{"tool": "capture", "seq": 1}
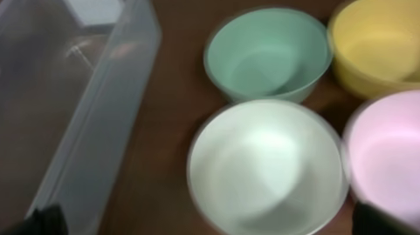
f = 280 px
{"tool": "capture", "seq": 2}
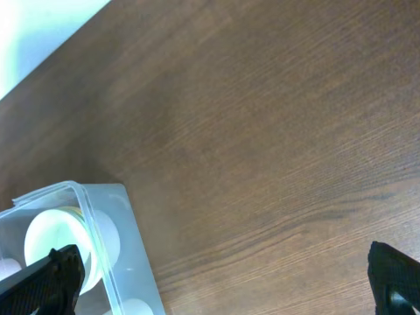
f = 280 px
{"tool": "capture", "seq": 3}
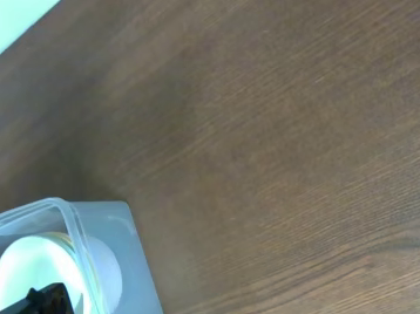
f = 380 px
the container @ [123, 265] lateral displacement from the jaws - left by 12.9 centimetres
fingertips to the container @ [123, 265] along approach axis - 22.4 centimetres
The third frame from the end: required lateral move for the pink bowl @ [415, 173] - right
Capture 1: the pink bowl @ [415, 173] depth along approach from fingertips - 12.0 centimetres
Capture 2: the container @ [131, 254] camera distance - 37.6 centimetres
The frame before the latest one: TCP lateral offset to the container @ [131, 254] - left by 11.8 centimetres
